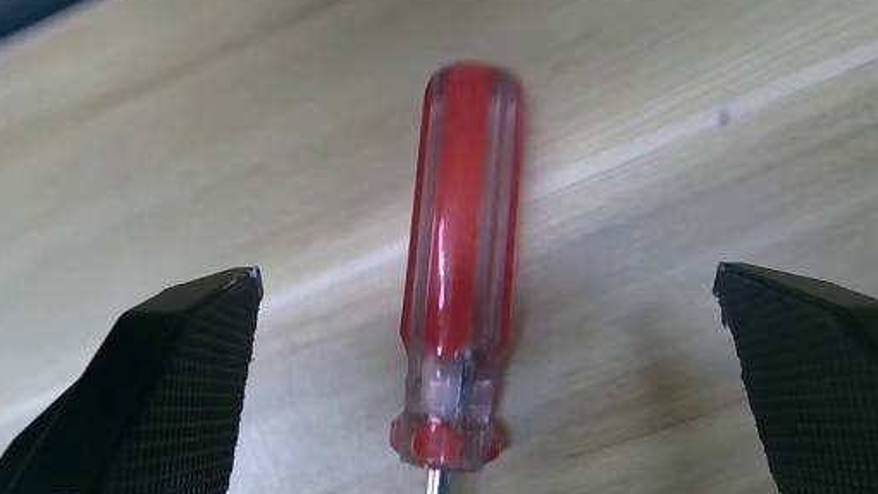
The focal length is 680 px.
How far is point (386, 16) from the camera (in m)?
0.176
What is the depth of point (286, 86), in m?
0.178
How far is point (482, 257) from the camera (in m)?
0.145
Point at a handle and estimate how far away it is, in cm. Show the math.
Position in the image: (465, 241)
Opposite edges: (443, 468), (480, 63)
Span in the image = √((480 − 443)² + (468 − 63)²) = 407 px
True span ≈ 8.8 cm
Depth = focal length × true span ÷ span in the image = 680 × 8.8 ÷ 407 = 14.7 cm
